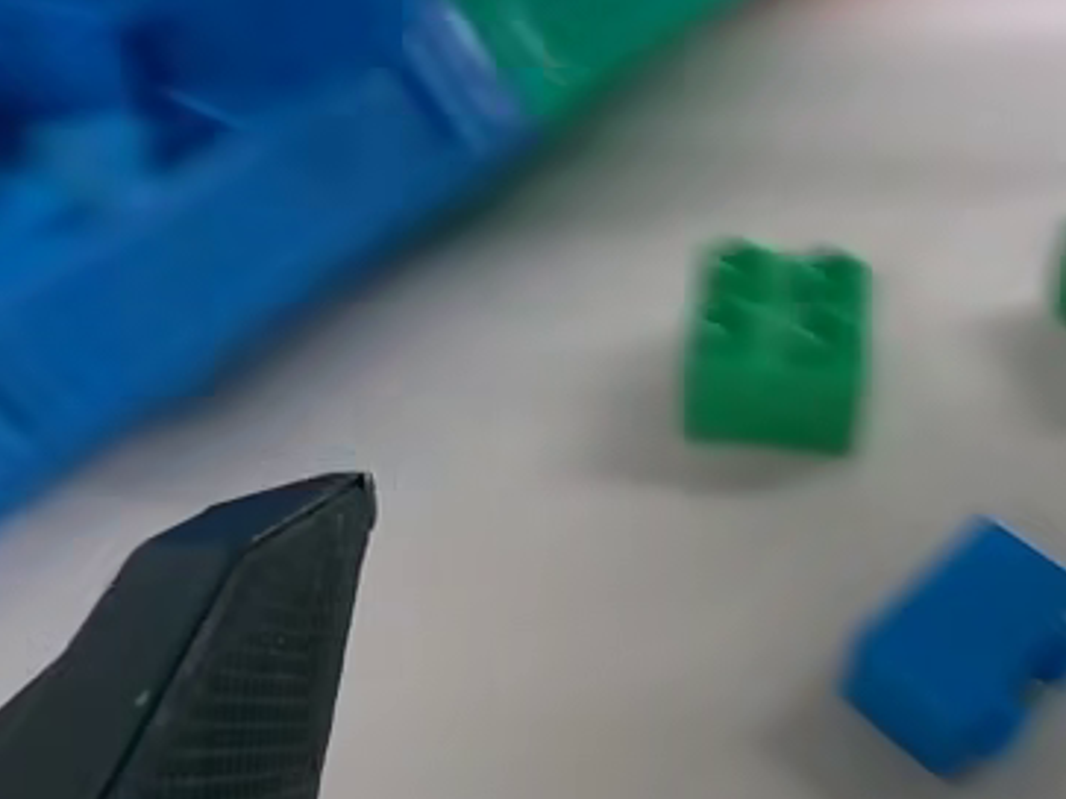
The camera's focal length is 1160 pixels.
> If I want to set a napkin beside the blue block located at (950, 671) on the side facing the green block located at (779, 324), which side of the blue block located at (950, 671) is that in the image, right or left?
left
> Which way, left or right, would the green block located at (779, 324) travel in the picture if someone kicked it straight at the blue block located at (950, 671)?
right
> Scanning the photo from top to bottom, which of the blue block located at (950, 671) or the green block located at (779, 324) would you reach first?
the green block
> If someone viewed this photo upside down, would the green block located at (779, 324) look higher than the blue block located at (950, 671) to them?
no
